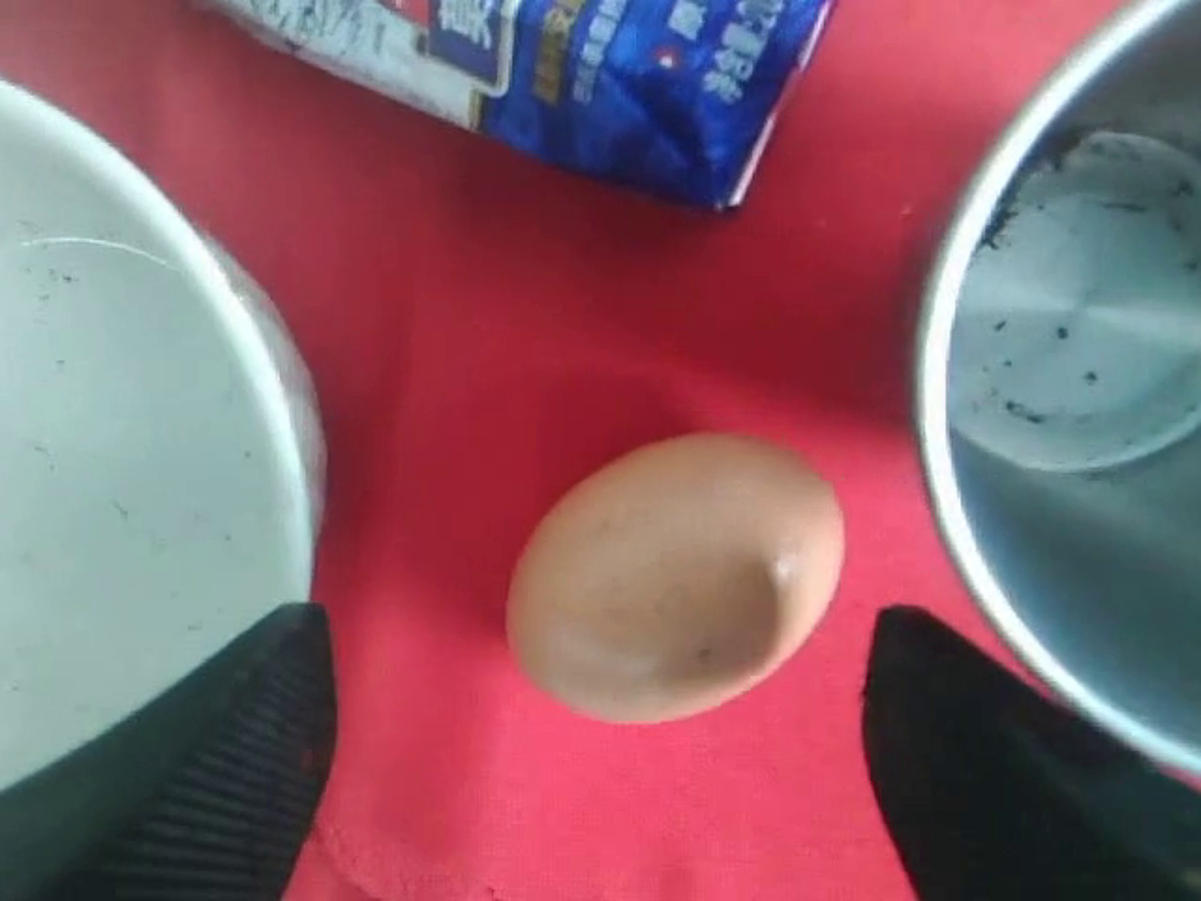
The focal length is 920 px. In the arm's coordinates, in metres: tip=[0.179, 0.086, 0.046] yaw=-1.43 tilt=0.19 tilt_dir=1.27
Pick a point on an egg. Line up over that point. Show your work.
Egg: pixel (676, 573)
Going straight down, the gripper lands at: (628, 605)
Offset right in the picture ~ 0.007 m
Offset up in the picture ~ 0.006 m
Picture right, in the arm's axes = (cos(yaw), sin(yaw)) = (cos(-1.43), sin(-1.43)) = (0.140, -0.990)
Picture up, in the arm's axes = (-sin(yaw), cos(yaw)) = (0.990, 0.140)
Move = offset right * picture right + offset up * picture up = 0.007 * (0.140, -0.990) + 0.006 * (0.990, 0.140) = (0.007, -0.006) m
Target = tip + move = (0.179, 0.086) + (0.007, -0.006) = (0.186, 0.080) m
Distance to move = sqrt(0.007**2 + (-0.006)**2) = 0.009 m
Lined up before the move (within 0.02 m)? 0.009 < 0.02, so yes
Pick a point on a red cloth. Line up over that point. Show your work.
Red cloth: pixel (563, 282)
Going straight down, the gripper lands at: (628, 605)
Offset right in the picture ~ -0.018 m
Offset up in the picture ~ 0.043 m
Picture right, in the arm's axes = (cos(yaw), sin(yaw)) = (cos(-1.43), sin(-1.43)) = (0.140, -0.990)
Picture up, in the arm's axes = (-sin(yaw), cos(yaw)) = (0.990, 0.140)
Move = offset right * picture right + offset up * picture up = -0.018 * (0.140, -0.990) + 0.043 * (0.990, 0.140) = (0.040, 0.024) m
Target = tip + move = (0.179, 0.086) + (0.040, 0.024) = (0.219, 0.110) m
Distance to move = sqrt(0.040**2 + 0.024**2) = 0.047 m
Lined up before the move (within 0.02 m)? 0.047 >= 0.02, so no
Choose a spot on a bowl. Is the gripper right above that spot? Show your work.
Bowl: pixel (113, 470)
Going straight down, the gripper lands at: (628, 605)
Offset right in the picture ~ -0.106 m
Offset up in the picture ~ 0.003 m
Picture right, in the arm's axes = (cos(yaw), sin(yaw)) = (cos(-1.43), sin(-1.43)) = (0.140, -0.990)
Picture up, in the arm's axes = (-sin(yaw), cos(yaw)) = (0.990, 0.140)
Move = offset right * picture right + offset up * picture up = -0.106 * (0.140, -0.990) + 0.003 * (0.990, 0.140) = (-0.012, 0.105) m
Target = tip + move = (0.179, 0.086) + (-0.012, 0.105) = (0.167, 0.191) m
Distance to move = sqrt((-0.012)**2 + 0.105**2) = 0.106 m
Lined up (within 0.02 m)? 0.106 >= 0.02, so no
